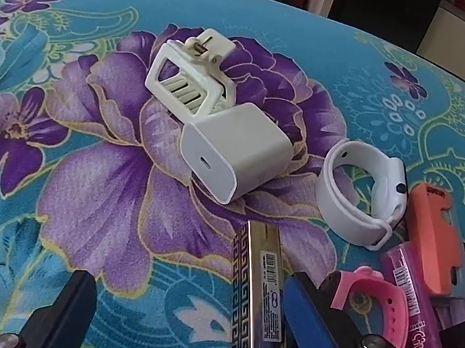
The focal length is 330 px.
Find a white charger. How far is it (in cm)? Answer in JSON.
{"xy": [234, 148], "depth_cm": 15.3}
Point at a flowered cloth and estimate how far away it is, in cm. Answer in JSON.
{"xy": [10, 153], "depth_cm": 16.5}
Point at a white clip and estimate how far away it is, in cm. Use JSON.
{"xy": [200, 89], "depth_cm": 18.2}
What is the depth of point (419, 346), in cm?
11.5
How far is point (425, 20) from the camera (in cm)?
85.1
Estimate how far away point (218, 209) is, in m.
0.162
